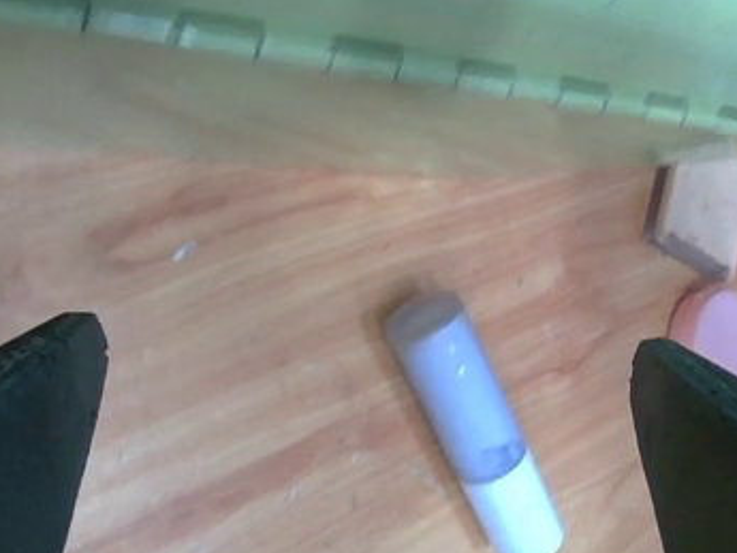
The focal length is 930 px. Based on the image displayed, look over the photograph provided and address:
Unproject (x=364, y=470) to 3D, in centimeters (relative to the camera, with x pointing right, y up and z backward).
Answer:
(-0.2, -7.4, -35.7)

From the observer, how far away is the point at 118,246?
29.6cm

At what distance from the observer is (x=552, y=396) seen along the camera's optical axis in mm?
419

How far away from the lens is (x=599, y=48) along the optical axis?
0.501 feet

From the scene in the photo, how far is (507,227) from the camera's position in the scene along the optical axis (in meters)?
0.399

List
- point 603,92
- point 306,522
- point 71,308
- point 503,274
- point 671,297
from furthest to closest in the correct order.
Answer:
point 671,297 → point 503,274 → point 306,522 → point 71,308 → point 603,92

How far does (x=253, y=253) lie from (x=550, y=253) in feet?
0.499

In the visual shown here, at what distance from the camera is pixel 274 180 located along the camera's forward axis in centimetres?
32.9

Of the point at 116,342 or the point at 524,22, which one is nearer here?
the point at 524,22

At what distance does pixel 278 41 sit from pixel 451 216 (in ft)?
0.834

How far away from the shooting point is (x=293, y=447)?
13.31 inches

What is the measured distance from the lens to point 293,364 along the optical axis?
13.27 inches

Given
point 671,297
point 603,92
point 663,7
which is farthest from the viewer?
point 671,297

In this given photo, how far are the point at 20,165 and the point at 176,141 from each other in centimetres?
4.9

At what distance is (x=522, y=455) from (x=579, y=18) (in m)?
0.251

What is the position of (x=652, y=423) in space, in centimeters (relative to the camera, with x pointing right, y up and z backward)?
(4.2, -2.1, -13.6)

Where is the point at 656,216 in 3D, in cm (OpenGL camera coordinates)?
(14.3, 3.0, -45.7)

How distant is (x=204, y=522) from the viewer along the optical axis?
318mm

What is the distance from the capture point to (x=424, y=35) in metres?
0.138

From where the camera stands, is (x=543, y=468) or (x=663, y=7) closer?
(x=663, y=7)

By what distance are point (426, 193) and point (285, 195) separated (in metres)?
0.067

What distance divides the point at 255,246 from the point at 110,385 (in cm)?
6.9

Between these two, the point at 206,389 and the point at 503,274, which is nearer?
the point at 206,389
